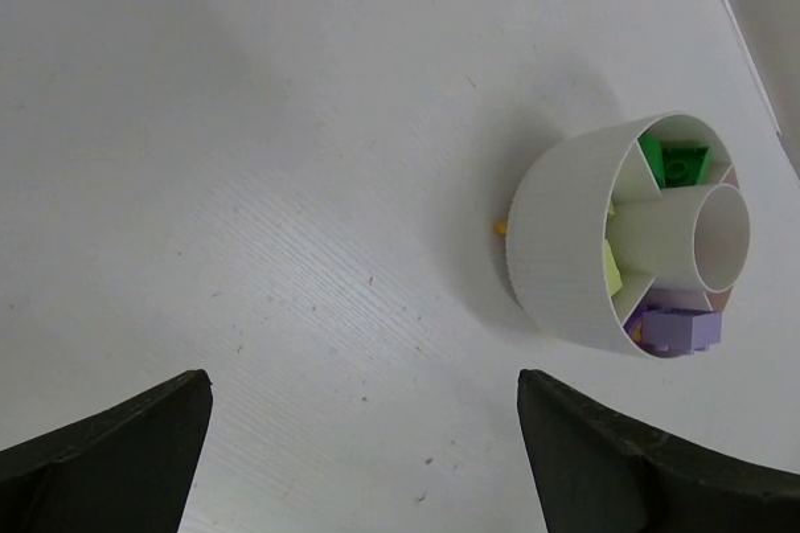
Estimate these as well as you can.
The green lego at (686, 164) is positioned to the gripper's right.
Relative to the jaws, the side-to-side position of the light purple lego at (686, 331) is 0.18 m to the right.
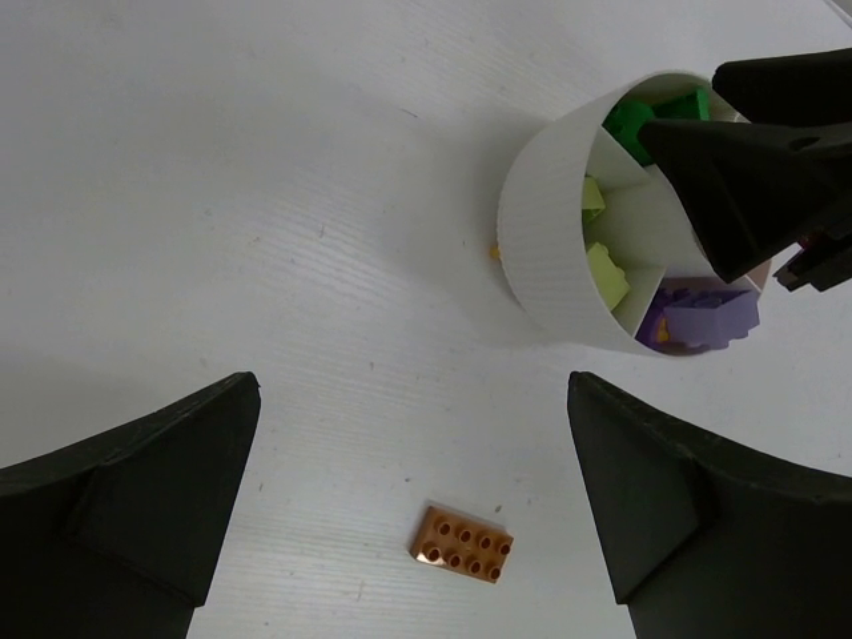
The orange-brown lego at (450, 542) is positioned to the gripper's right.
Relative to the jaws, the side-to-side position of the green lego at (694, 105) is 0.15 m to the right.
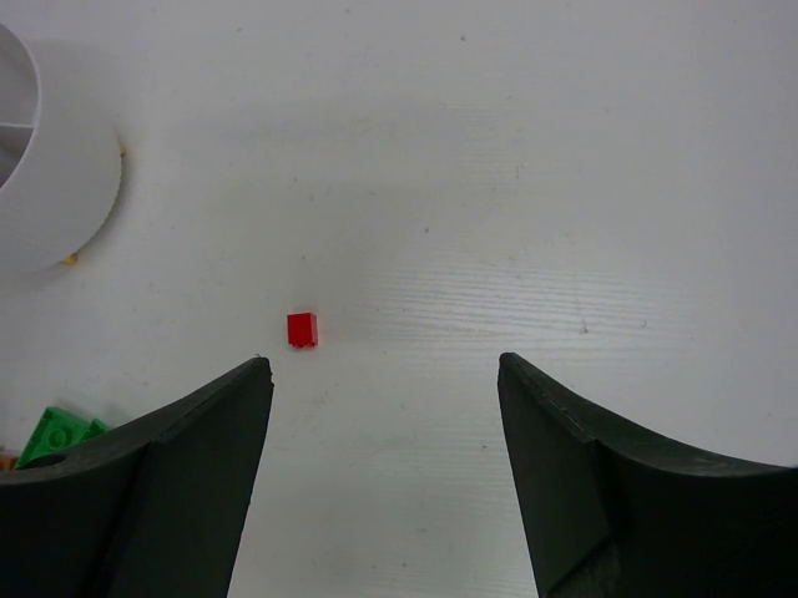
The red lego at (303, 335) is positioned to the gripper's left.
